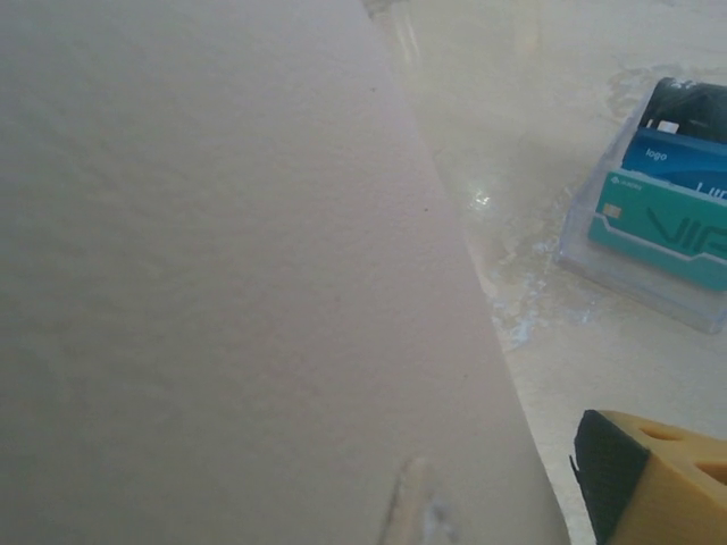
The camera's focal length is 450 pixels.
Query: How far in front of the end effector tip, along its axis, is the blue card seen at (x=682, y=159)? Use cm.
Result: 21.1
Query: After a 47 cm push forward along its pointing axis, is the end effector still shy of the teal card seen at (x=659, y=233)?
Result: No.
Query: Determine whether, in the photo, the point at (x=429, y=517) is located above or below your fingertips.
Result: Below.
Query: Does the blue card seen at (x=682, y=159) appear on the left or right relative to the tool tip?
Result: right
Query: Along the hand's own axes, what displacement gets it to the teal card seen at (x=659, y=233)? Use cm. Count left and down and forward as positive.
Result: [-18.7, 3.4, 19.6]
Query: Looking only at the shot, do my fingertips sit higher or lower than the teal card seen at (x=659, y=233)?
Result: Lower.
